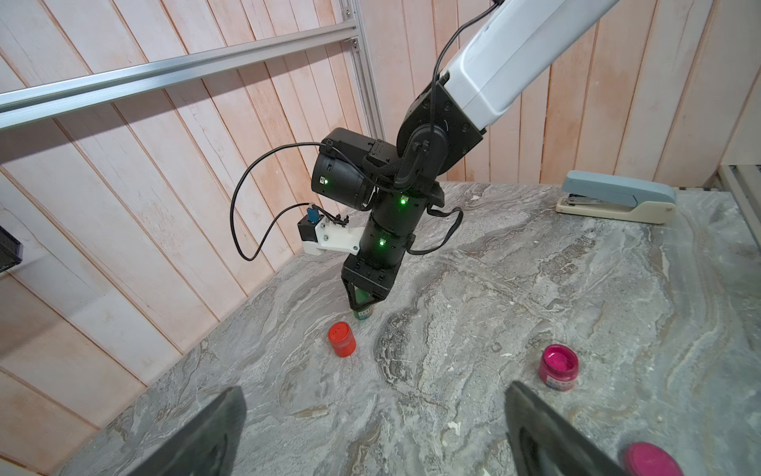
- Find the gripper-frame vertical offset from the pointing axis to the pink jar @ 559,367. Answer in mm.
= down: 146
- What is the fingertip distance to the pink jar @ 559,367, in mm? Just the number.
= 276
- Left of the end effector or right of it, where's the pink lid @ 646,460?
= right
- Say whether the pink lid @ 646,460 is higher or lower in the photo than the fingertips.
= Lower.
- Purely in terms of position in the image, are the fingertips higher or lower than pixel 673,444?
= Higher.
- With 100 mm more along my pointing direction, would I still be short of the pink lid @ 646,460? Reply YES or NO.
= NO.
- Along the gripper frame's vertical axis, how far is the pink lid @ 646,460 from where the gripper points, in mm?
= down: 159
